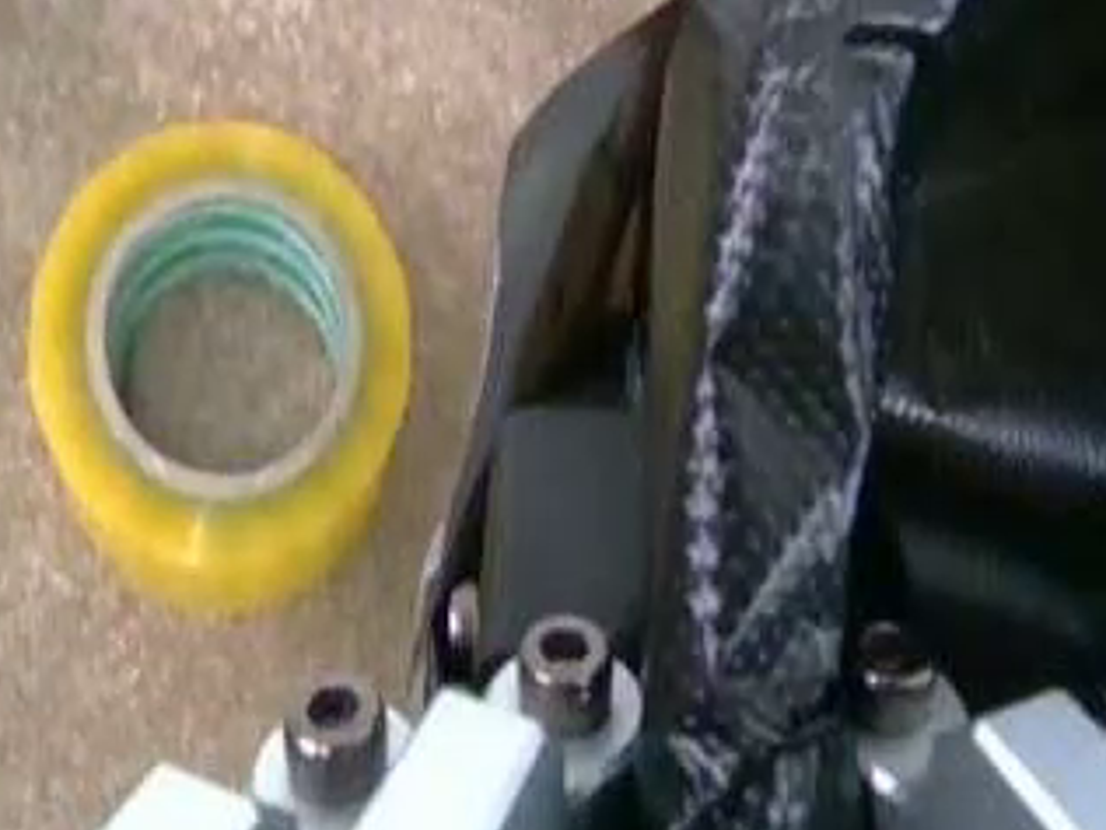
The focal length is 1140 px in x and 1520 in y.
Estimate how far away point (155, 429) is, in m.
0.40
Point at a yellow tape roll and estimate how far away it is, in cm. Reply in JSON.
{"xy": [208, 197], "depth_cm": 39.1}
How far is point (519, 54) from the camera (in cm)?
48.8
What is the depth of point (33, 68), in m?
0.43
